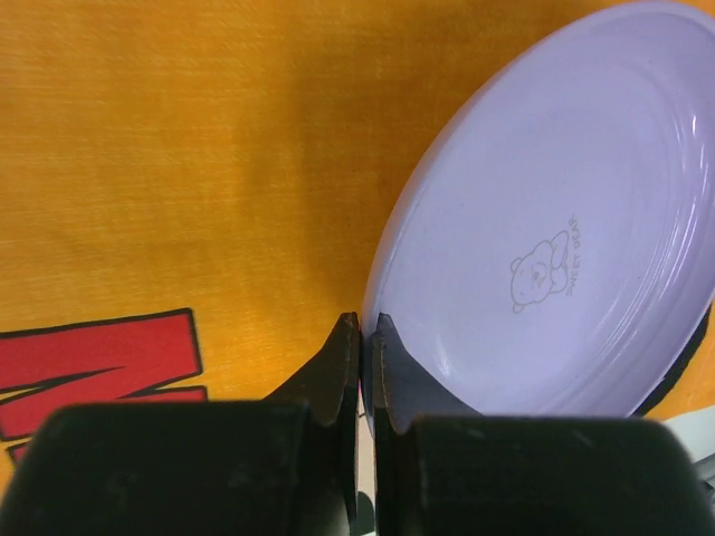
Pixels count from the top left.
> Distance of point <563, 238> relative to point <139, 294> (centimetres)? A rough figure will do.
17 centimetres
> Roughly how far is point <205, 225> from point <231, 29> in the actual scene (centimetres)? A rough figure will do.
7 centimetres
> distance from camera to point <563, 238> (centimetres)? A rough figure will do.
18 centimetres
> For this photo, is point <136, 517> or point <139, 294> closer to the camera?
point <136, 517>
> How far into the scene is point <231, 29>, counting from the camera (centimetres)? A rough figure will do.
14 centimetres
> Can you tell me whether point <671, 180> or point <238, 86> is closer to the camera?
point <238, 86>
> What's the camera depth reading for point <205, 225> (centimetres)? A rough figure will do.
16 centimetres
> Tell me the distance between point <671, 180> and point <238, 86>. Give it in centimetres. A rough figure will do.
19 centimetres
